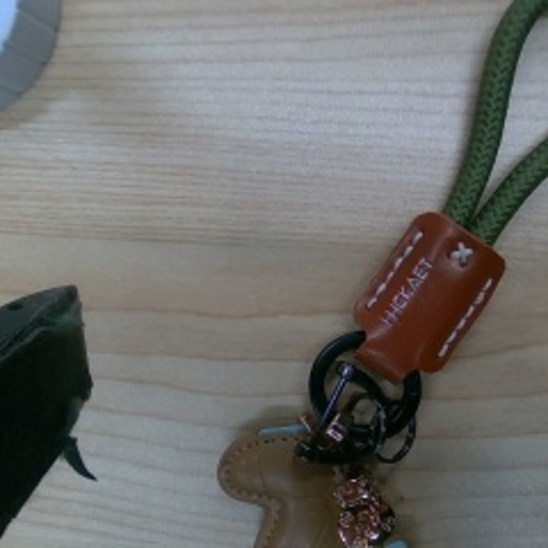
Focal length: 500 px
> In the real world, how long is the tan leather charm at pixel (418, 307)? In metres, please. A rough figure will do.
approximately 0.04 metres
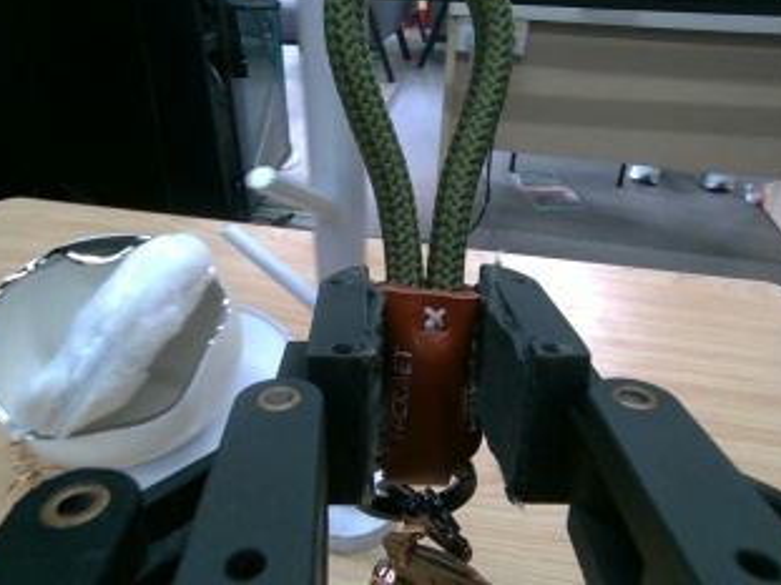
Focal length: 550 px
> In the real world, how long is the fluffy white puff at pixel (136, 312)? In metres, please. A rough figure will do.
approximately 0.11 metres
